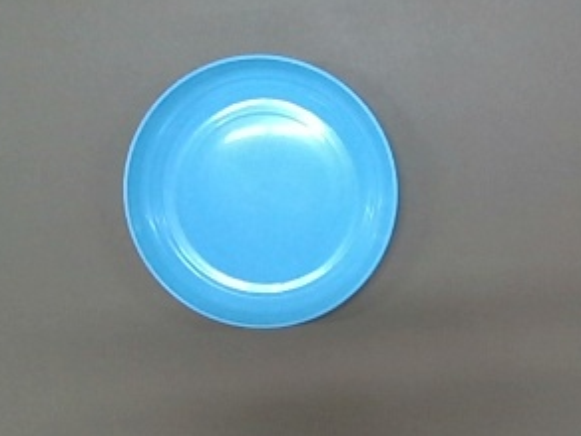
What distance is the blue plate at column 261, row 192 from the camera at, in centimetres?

57.7cm.

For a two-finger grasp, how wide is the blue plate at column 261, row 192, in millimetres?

199mm.

